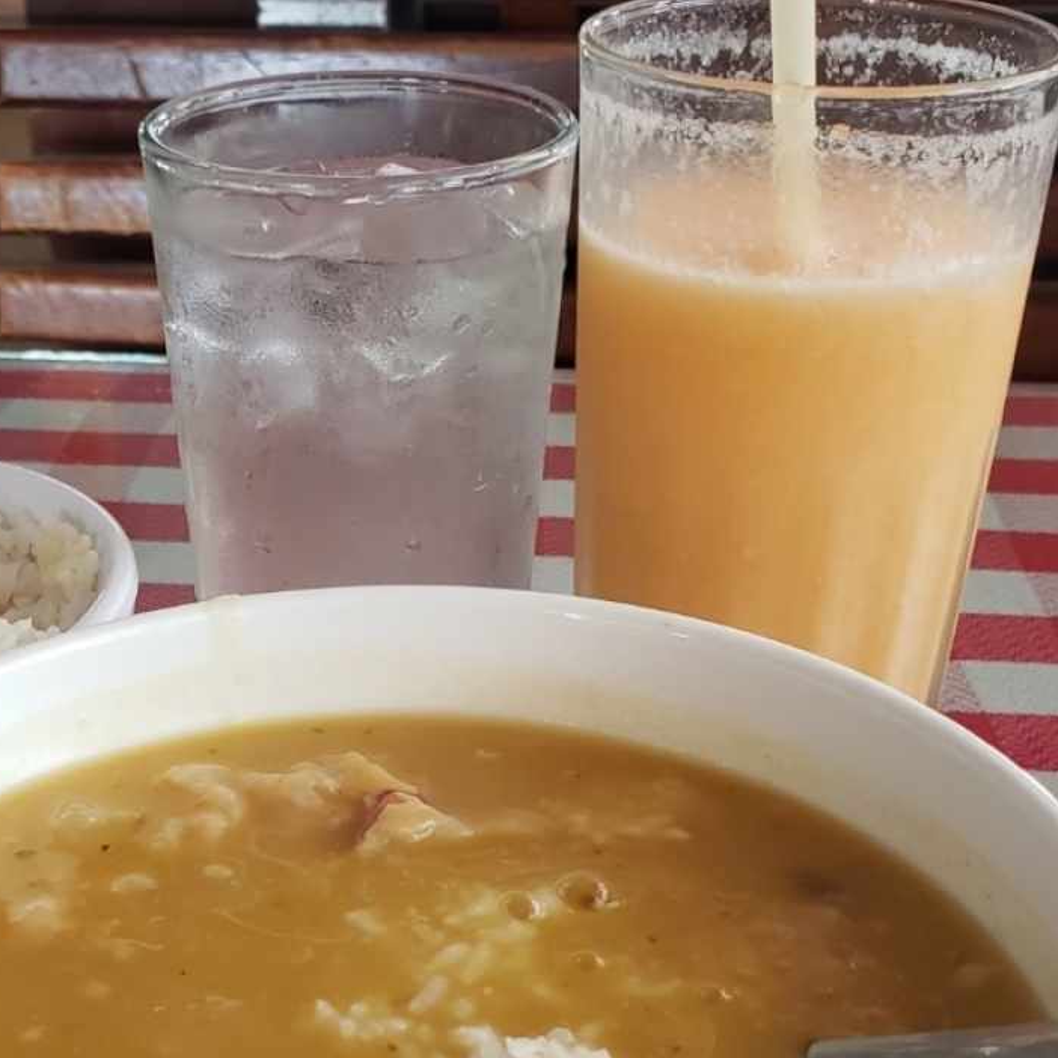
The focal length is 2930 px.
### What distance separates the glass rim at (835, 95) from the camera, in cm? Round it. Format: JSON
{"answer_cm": 47}

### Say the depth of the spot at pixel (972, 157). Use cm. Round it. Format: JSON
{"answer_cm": 48}

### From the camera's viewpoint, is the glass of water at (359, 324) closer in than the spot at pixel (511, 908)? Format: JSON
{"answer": false}

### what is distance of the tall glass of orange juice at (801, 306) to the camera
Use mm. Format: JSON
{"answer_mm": 494}

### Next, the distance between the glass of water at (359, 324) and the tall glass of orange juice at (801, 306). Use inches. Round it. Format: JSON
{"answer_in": 3}

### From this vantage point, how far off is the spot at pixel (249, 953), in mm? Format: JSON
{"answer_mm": 412}

